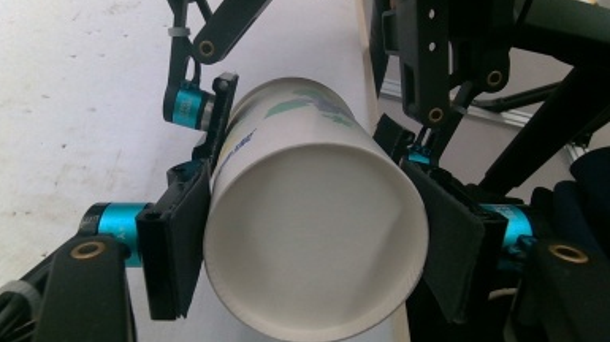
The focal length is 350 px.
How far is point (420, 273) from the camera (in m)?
0.082
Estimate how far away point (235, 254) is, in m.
0.080
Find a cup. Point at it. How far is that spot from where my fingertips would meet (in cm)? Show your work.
Where the fingertips would meet: pixel (303, 202), depth ≈ 11.4 cm
Cup: pixel (317, 227), depth ≈ 7.9 cm
Ahead = object depth − fingertip depth = 7.9 − 11.4 = -3.5 cm
Right of the fingertips ≈ 0.0 cm
Down from the fingertips ≈ 0.3 cm
Distance = √(ahead² + right² + down²) = √((-3.5)² + 0.0² + 0.3²) = 3.5 cm
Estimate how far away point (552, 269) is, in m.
0.061
